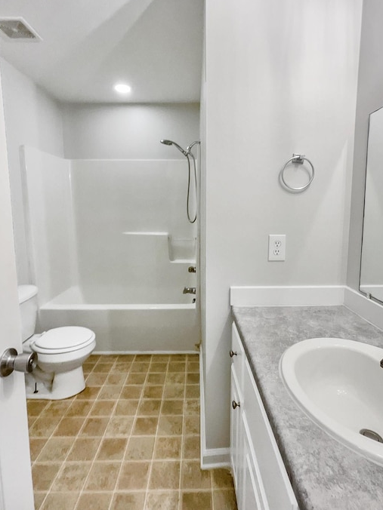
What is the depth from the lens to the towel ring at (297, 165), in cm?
120.9
